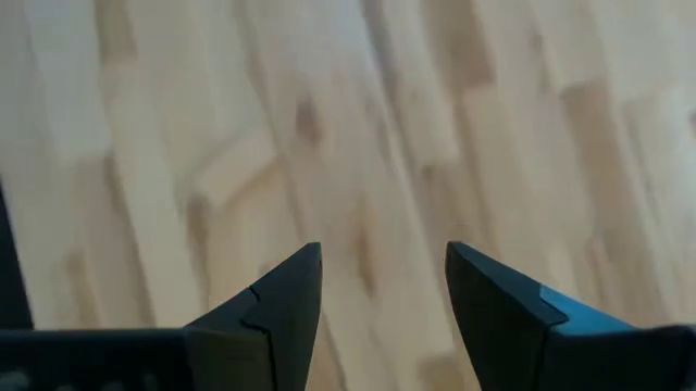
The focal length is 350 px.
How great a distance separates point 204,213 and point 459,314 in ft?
0.76

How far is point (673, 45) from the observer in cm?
27.5

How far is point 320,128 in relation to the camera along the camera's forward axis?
278 mm

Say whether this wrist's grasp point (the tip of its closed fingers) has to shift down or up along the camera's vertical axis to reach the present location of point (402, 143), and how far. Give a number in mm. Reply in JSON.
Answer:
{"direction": "up", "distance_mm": 59}

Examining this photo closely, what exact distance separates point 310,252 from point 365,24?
0.24 m

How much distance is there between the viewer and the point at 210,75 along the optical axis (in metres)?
0.28

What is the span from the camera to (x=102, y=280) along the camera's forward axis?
27.4 centimetres

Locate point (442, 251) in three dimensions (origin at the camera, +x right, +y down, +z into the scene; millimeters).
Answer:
(67, 43, 272)

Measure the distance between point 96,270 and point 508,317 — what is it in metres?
0.31

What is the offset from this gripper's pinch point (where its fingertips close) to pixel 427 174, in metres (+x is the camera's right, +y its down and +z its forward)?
(0.046, -0.035, 0.165)

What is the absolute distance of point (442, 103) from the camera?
10.90 inches

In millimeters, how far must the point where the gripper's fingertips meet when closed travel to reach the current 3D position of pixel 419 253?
169

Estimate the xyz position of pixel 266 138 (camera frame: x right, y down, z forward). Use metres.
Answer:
(-0.069, -0.045, 0.278)

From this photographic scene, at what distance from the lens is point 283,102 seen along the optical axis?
0.28 metres

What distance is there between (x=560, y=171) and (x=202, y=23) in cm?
30.6

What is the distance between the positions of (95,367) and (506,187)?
278 millimetres

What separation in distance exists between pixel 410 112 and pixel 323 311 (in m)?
0.17

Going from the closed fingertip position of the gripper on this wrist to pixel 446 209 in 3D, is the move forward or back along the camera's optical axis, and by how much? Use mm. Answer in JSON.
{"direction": "forward", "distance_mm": 164}

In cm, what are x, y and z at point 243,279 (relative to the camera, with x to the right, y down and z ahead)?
(-8.7, 6.5, 27.3)

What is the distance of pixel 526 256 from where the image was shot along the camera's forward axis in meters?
0.27

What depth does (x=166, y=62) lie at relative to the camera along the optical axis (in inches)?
11.06

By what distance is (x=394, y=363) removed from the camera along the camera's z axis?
269 millimetres
